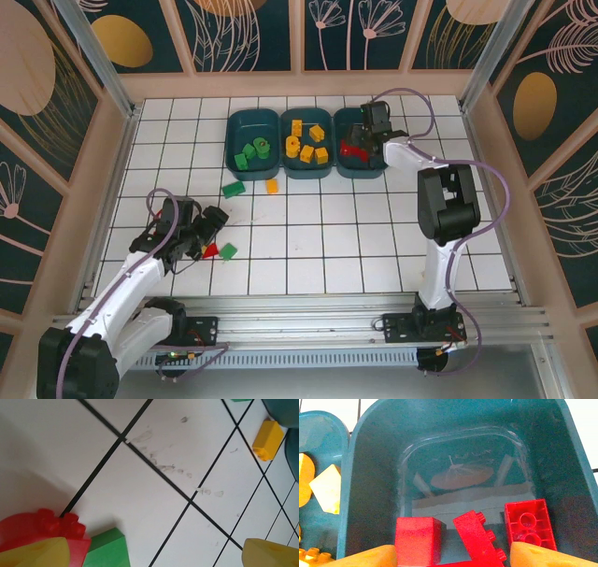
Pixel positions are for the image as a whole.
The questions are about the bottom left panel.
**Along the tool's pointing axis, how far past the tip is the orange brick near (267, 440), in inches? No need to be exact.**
6 in

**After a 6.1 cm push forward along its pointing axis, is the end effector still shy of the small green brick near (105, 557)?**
no

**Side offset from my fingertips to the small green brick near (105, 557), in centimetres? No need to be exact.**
4 cm left

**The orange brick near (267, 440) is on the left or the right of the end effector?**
right

